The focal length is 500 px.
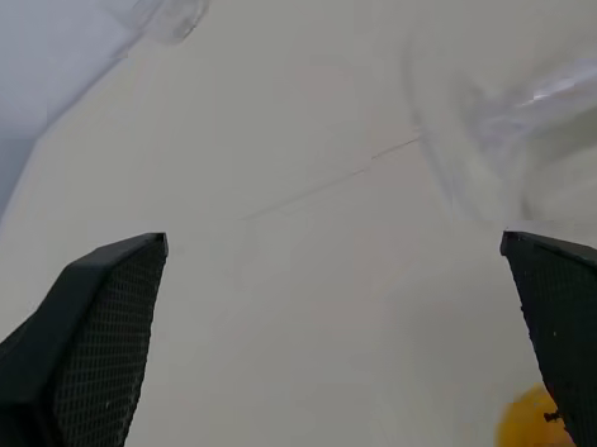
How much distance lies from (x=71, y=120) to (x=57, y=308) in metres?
0.770

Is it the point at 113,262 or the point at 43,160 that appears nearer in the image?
the point at 113,262

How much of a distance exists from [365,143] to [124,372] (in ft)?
0.634

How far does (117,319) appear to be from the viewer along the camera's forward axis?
74mm

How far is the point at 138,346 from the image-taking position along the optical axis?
0.084 m

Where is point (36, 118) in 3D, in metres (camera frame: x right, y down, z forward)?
(-0.436, -0.175, 0.803)

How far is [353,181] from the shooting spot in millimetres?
245

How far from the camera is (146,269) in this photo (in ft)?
0.293

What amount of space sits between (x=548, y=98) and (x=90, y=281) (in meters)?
0.170

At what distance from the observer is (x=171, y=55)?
20.49 inches

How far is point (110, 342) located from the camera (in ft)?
0.236

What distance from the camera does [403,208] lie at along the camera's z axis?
214 millimetres

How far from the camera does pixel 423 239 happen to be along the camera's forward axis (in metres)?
0.198

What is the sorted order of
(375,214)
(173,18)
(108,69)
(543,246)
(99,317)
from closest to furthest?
1. (99,317)
2. (543,246)
3. (375,214)
4. (173,18)
5. (108,69)

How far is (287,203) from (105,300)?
8.13 inches

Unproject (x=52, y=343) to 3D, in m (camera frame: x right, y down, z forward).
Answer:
(-0.030, 0.015, 0.060)

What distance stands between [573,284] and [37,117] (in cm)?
88.3

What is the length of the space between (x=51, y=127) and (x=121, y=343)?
33.70 inches

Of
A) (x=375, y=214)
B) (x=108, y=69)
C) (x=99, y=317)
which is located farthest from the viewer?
(x=108, y=69)

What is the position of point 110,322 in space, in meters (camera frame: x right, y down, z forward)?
(-0.027, 0.014, 0.072)

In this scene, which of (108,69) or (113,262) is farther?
(108,69)

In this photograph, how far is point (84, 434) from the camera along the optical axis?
0.209ft
